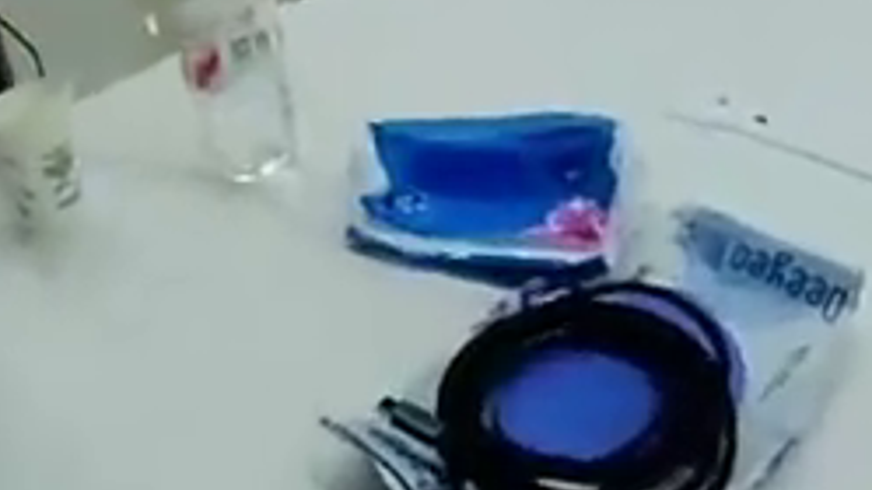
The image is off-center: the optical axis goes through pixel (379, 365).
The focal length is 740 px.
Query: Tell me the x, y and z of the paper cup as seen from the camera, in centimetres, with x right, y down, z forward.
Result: -20.6, -10.8, 37.8
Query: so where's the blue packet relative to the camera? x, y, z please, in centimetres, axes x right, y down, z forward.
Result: 4.8, -8.1, 35.6
